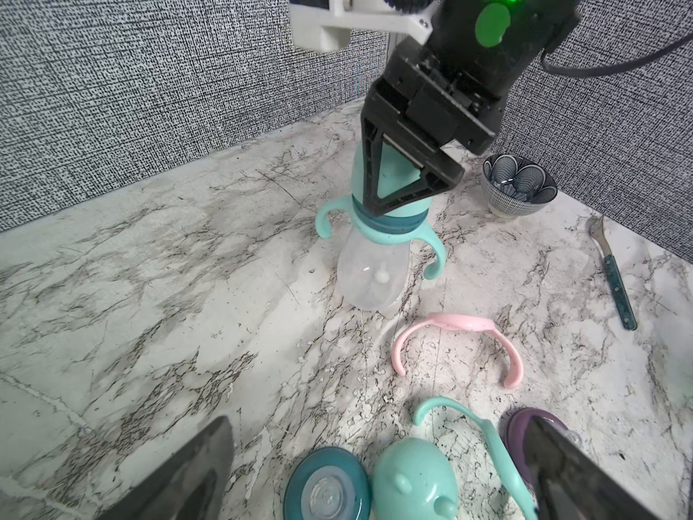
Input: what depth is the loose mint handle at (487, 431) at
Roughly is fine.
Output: about 23cm
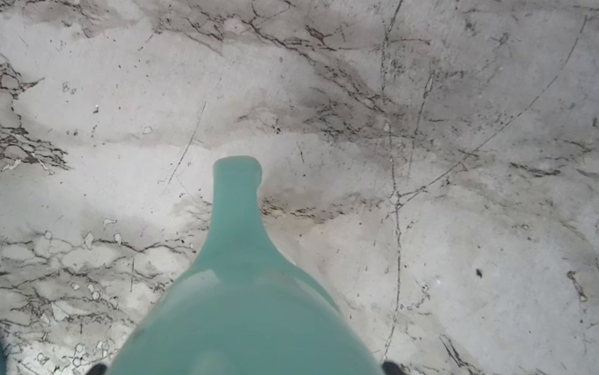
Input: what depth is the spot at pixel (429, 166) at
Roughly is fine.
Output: about 24cm
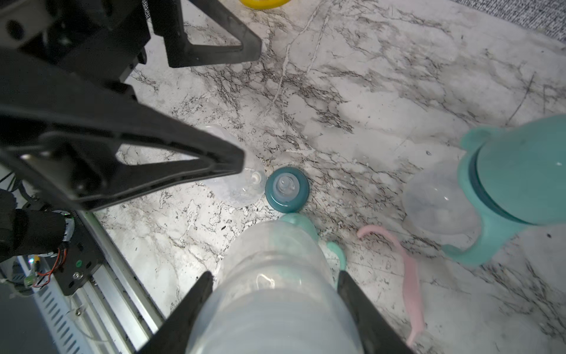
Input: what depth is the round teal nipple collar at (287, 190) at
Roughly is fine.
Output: about 29cm
